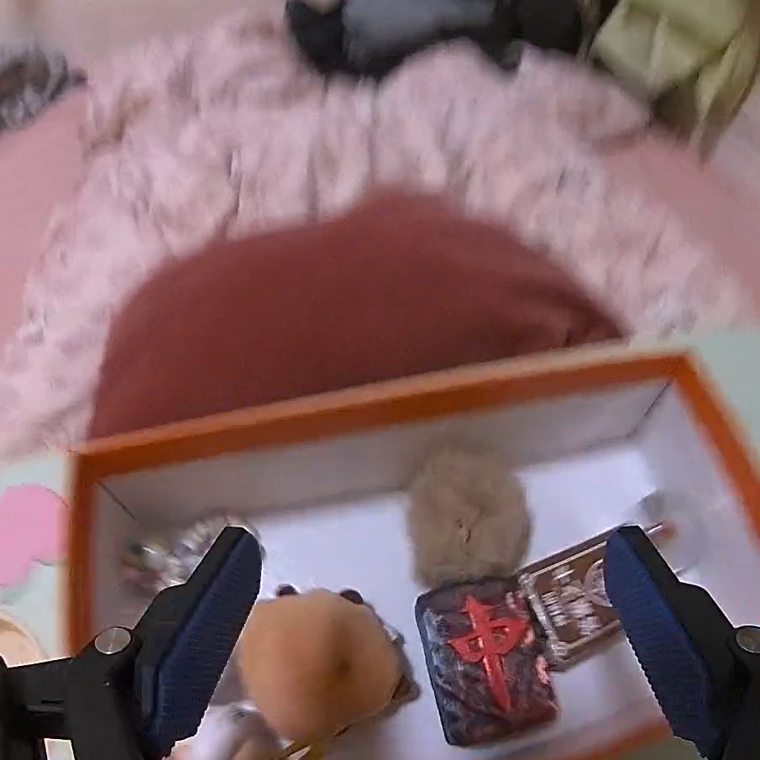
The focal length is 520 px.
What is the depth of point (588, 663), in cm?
16.6
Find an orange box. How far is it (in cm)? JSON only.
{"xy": [751, 489], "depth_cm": 15.4}
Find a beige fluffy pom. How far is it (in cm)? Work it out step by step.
Position in the image: (469, 522)
Endpoints: (457, 443), (476, 577)
Apparent size = sqrt((476 - 457)^2 + (577 - 443)^2) = 135 px
Actual size ≈ 4.9 cm
Distance from the camera = focal length * actual size / apparent size = 520 * 4.9 / 135 = 18.9 cm
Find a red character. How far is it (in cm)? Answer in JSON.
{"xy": [486, 661], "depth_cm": 14.7}
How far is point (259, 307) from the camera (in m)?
0.231
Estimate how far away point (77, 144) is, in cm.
62.4
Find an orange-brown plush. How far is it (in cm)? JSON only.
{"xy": [318, 665], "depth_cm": 13.4}
